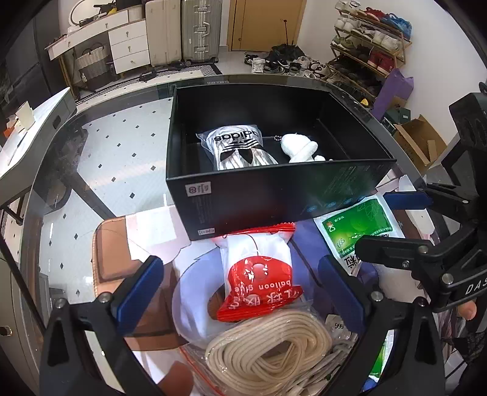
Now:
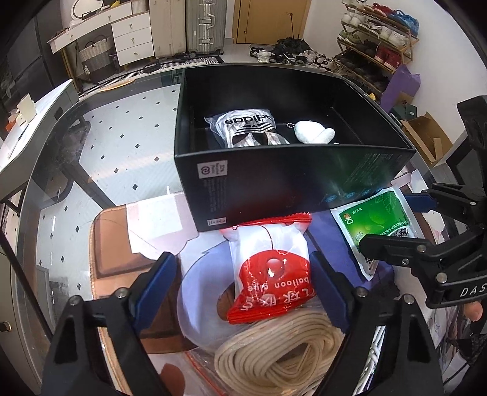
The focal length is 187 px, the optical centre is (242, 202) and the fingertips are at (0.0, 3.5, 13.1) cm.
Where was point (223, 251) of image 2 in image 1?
[214, 257]
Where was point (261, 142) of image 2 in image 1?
[246, 157]
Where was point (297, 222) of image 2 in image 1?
[281, 231]
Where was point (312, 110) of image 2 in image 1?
[299, 122]
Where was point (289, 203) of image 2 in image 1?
[274, 213]
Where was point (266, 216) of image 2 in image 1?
[253, 226]
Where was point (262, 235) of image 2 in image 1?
[248, 243]
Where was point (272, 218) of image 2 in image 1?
[258, 227]
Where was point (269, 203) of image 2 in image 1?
[254, 215]
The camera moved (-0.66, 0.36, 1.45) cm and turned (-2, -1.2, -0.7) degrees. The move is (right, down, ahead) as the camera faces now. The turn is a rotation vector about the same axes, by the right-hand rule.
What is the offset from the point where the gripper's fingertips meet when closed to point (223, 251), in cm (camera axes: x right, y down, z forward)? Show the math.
Match in image 1: (214, 257)
Lens distortion: small
Without the rotation = (214, 257) rotated by (2, 1.2, 0.7) degrees = (218, 250)
Disparity in x = 218 - 223 = -5 px, too small to triangulate
Depth by eye ~ 12.8 cm
Right of the camera = (x - centre x) * depth / focal length = (223 - 242) * 12.8 / 187 = -1.3 cm
Down from the camera = (y - centre y) * depth / focal length = (251 - 202) * 12.8 / 187 = 3.4 cm
From the fingertips = (right, down, depth) - fingertips = (-1.3, 3.4, 12.8) - (0.0, 3.5, 13.1) = (-1.3, -0.1, -0.3) cm
Would closing now pinch that exact spot? yes
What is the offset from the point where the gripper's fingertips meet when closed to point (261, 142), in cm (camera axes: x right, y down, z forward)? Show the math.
Match in image 1: (246, 157)
Lens distortion: small
Without the rotation = (246, 157) rotated by (2, 1.2, 0.7) degrees = (251, 150)
Disparity in x = 251 - 261 = -10 px
Pixels from centre = 251 - 242 = 9 px
Depth = (focal length * move right - pixels from centre * move ahead) / disparity = (187 * (-0.66) - 9 * 1.45) / (-10) = (-123.42 - 13.05) / (-10) = -136.47 / (-10) = 13.6 cm
Right of the camera ~ 1.4 cm
Down from the camera ~ -4.6 cm
From the fingertips = (right, down, depth) - fingertips = (1.4, -4.6, 13.6) - (0.0, 3.5, 13.1) = (1.4, -8.1, 0.5) cm
Would closing now pinch that exact spot? no
